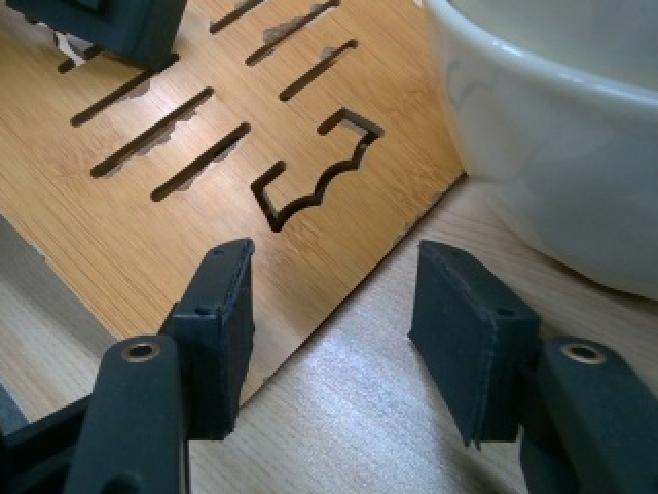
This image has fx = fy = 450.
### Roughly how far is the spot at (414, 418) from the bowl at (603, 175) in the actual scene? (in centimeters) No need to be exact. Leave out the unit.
6

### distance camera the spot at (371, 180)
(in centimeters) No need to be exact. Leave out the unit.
12

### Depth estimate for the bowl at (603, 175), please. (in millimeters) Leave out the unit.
67

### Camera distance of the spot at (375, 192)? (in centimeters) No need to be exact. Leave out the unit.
11

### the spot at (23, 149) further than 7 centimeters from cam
yes

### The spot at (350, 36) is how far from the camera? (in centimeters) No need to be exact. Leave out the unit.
15

